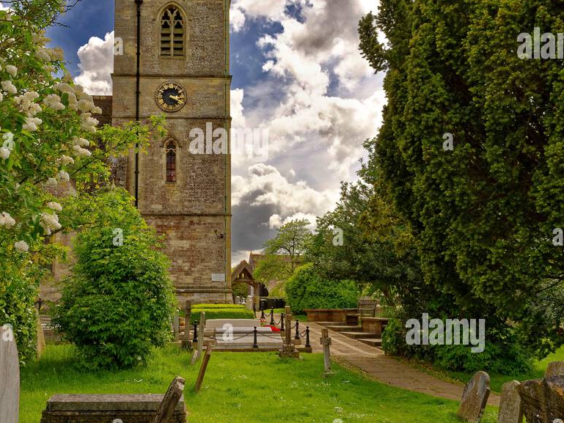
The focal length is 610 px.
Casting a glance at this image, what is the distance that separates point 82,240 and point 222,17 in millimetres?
21338

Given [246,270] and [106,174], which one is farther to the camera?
[246,270]

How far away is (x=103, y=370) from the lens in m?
13.9

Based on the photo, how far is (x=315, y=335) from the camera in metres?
26.0

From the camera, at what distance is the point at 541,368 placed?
58.8 feet

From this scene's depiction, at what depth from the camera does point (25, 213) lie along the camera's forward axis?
514cm

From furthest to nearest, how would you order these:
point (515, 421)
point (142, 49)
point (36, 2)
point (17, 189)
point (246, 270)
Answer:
point (246, 270) → point (142, 49) → point (515, 421) → point (36, 2) → point (17, 189)

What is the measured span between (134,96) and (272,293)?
1130 inches

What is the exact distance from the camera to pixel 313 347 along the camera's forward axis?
21807mm

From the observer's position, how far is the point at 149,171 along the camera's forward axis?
31508 millimetres

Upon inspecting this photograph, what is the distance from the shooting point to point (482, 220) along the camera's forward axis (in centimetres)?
937

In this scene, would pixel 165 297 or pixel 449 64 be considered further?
pixel 165 297

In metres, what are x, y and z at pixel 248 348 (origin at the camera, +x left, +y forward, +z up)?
(1.09, 19.86, -4.36)

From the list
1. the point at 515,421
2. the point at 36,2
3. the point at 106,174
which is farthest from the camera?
the point at 106,174

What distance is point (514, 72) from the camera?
860 cm

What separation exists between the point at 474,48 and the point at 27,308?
10.2 metres

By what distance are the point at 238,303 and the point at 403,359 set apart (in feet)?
69.0

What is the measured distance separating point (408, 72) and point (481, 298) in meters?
4.13

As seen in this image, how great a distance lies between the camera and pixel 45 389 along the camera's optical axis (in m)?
11.9

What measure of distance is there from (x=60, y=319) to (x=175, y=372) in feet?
9.76

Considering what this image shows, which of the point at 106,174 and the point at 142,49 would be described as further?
the point at 142,49

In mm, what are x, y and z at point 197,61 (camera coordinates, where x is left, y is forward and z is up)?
(4547, 32381, 8084)

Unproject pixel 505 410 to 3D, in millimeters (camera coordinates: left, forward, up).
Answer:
(-3477, 10185, -3101)
